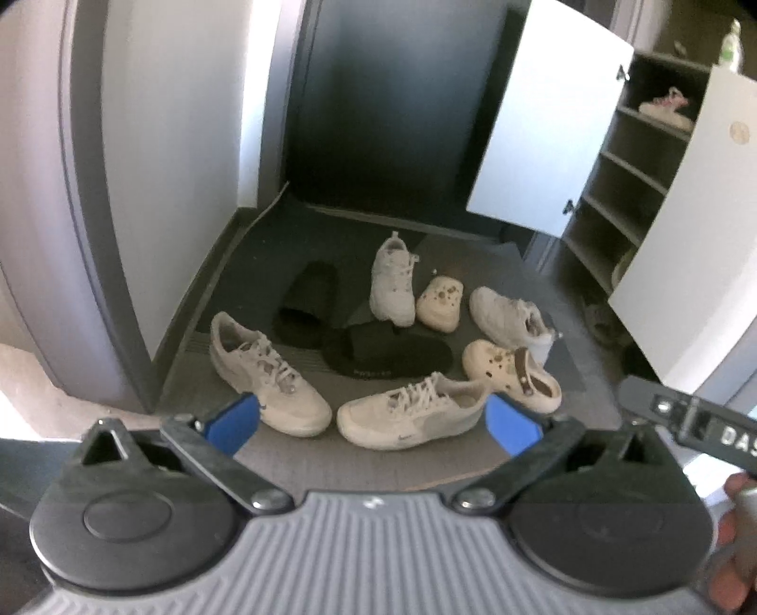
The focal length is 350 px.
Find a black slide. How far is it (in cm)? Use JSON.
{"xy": [374, 349], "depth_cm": 69.3}
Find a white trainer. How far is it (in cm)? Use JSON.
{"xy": [392, 302], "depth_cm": 81.2}
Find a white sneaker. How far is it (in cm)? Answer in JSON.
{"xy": [242, 355], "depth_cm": 54.8}
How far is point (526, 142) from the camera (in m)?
0.907
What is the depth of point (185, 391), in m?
0.577
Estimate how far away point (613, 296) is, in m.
0.816
